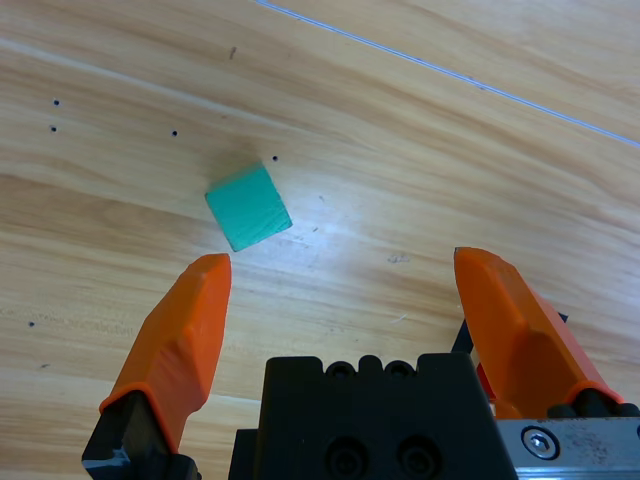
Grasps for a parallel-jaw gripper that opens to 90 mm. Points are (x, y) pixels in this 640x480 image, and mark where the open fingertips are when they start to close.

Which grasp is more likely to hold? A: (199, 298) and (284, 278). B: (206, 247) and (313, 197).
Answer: B

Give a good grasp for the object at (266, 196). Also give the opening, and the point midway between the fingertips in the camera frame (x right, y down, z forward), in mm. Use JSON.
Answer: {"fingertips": [[206, 220], [291, 181]], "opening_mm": 63, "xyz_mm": [-47, -28, 265]}

